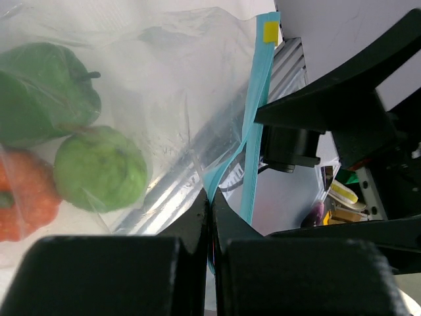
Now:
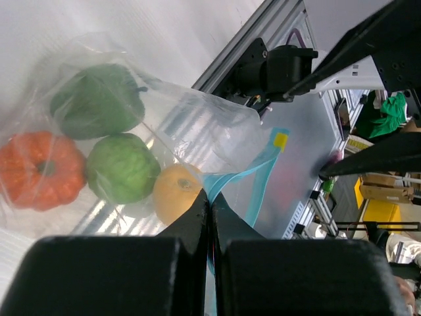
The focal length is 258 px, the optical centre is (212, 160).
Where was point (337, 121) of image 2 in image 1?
[322, 173]
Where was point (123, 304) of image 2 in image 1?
on the gripper
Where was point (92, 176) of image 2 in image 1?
hidden
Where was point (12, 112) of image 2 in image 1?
out of view
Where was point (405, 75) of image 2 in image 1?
moved
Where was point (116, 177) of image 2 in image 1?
hidden
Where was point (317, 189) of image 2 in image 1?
hidden
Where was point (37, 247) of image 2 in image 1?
on the gripper
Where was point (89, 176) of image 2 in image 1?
hidden
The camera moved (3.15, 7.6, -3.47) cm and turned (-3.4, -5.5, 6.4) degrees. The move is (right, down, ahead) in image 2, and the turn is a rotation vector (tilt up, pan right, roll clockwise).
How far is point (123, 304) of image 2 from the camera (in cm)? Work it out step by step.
Match in image 1: it moves with the camera, so can't triangulate
Depth by eye: about 3.0 cm
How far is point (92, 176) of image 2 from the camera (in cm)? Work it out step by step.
Match in image 1: hidden, so can't triangulate
Depth by eye: about 31.7 cm
